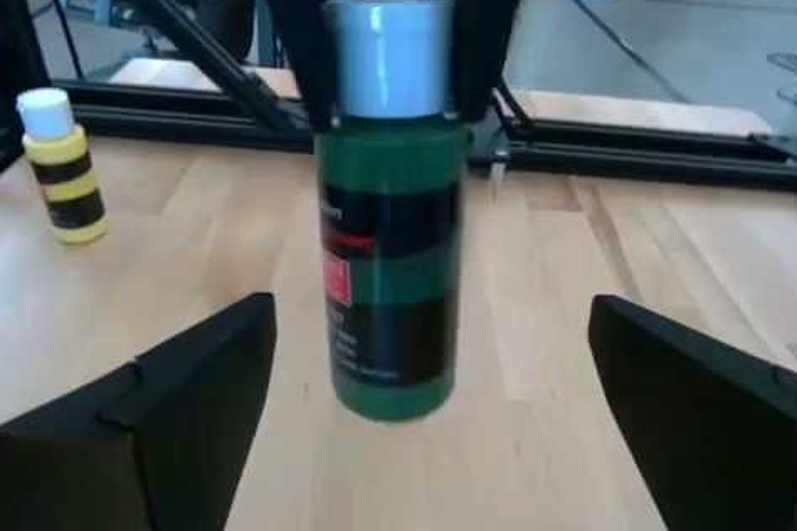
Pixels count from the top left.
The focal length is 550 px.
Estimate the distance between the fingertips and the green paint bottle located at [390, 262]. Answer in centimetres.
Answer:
1.6 centimetres
